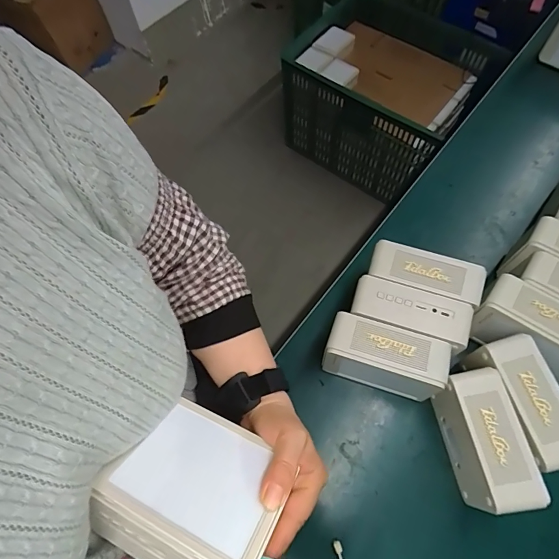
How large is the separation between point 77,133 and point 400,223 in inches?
22.92

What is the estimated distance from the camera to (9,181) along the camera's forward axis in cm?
18.6

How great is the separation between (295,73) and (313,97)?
0.345ft

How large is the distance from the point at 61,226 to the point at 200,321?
0.600ft

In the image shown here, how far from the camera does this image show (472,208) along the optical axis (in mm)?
646

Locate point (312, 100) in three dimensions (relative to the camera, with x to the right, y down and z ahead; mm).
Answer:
(120, -656, 1421)

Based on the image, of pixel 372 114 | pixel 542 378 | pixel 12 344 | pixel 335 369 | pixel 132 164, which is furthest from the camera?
pixel 372 114

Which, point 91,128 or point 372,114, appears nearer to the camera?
point 91,128

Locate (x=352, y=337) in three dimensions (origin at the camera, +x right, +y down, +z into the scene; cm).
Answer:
(8.5, 6.8, 45.2)

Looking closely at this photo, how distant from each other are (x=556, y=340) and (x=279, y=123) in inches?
64.01

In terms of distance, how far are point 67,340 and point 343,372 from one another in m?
0.387

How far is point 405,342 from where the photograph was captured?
0.444 metres

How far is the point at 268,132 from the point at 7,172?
71.84 inches

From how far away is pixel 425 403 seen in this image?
510mm

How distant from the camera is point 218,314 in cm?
37.4

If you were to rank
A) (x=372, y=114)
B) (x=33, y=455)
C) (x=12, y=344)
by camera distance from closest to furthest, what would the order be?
(x=12, y=344) < (x=33, y=455) < (x=372, y=114)

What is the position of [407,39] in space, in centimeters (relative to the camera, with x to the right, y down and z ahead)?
(49.7, -92.9, 150.2)

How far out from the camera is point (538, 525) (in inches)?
18.09

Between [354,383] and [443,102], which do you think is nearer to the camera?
[354,383]

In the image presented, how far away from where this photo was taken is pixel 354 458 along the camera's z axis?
49.5 centimetres

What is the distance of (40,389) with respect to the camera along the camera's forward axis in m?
0.198

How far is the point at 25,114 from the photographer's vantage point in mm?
189
